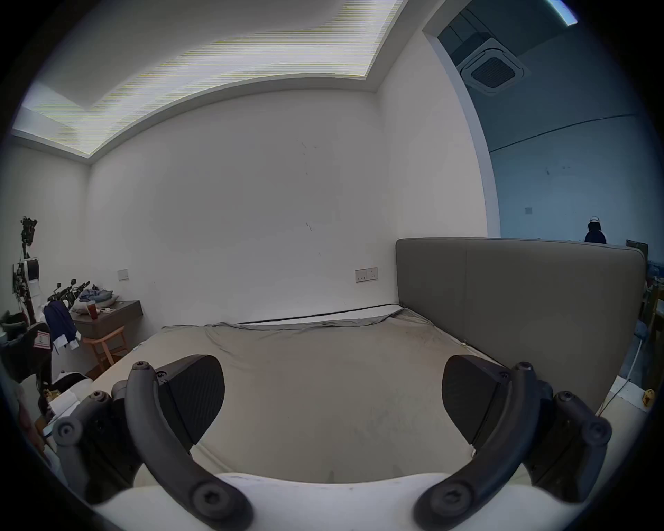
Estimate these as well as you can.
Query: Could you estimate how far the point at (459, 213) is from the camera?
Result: 32.8 in
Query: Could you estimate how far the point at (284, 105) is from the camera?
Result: 46.9 in
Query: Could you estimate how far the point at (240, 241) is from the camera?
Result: 51.1 in
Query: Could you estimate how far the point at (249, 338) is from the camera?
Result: 43.4 in
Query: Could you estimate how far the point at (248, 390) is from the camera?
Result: 25.0 in
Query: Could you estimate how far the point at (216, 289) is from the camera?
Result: 51.6 in
